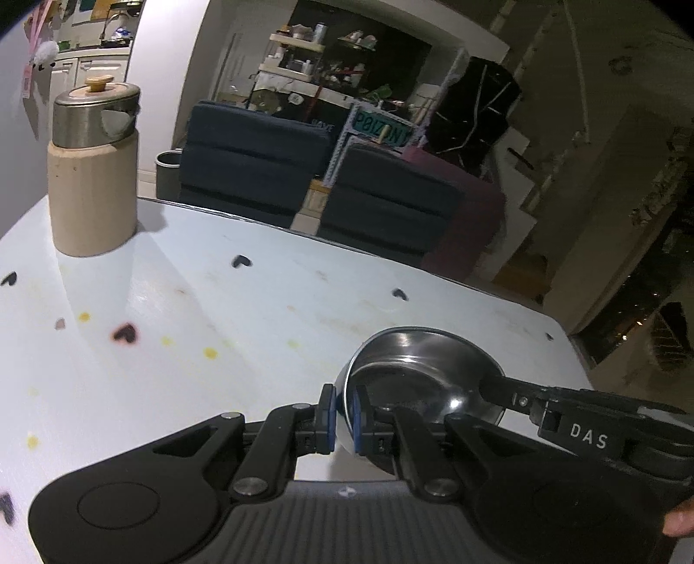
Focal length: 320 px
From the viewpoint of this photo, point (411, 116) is 1708 mm away.
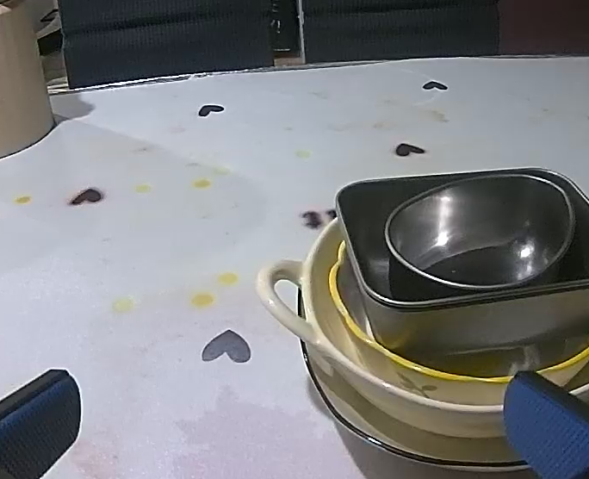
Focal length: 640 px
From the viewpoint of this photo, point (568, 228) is 307 mm away.
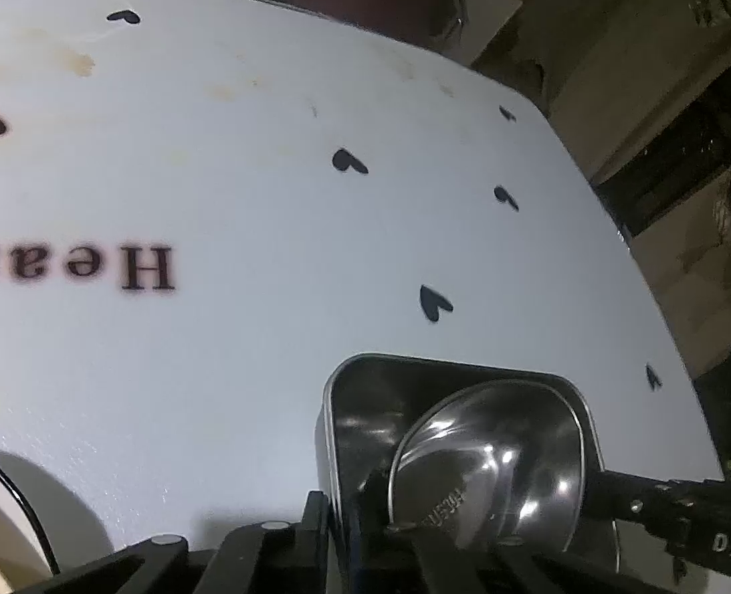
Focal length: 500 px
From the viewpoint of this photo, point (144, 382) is 186 mm away.
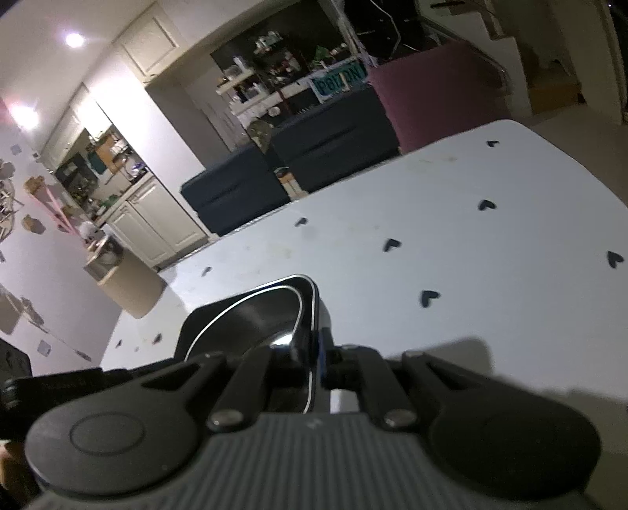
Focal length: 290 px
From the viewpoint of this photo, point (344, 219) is 561 mm away.
